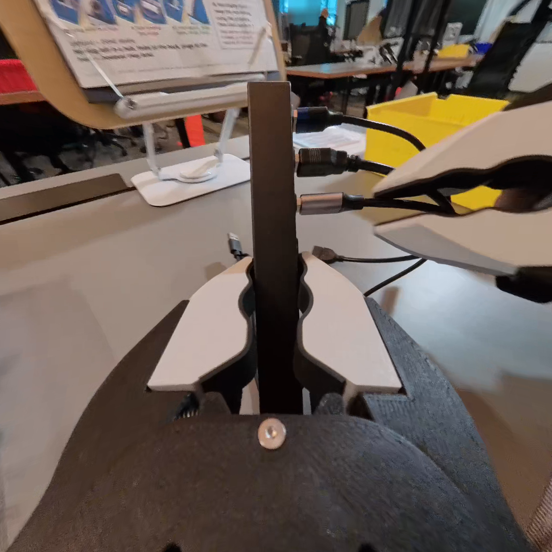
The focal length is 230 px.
Which of pixel column 151, row 93 and pixel column 402, row 185 is the camera farther from? Tell me briefly.
=> Pixel column 151, row 93, it's more distant.
What's the z-distance of pixel column 52, row 189 from the camera? Tell me briefly.
=> Roughly 17.4 in from the viewpoint.
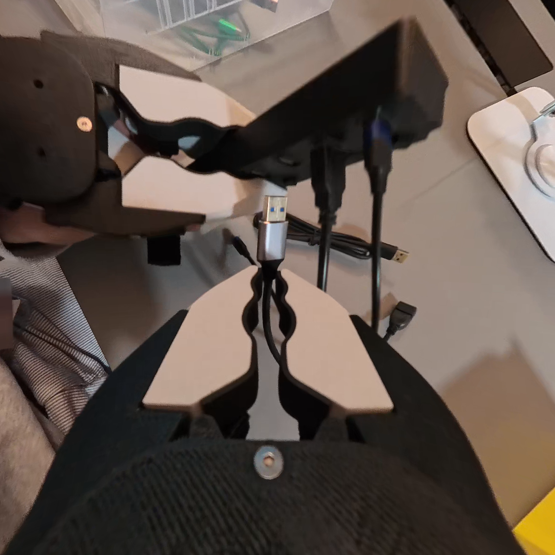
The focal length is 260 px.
Which of pixel column 99, row 195 and pixel column 196, row 266 is the camera farther from? Tell me briefly.
=> Pixel column 196, row 266, it's more distant.
What's the z-distance of pixel column 156, row 347 from the camera? Tell me briefly.
=> Roughly 3.1 in from the viewpoint.
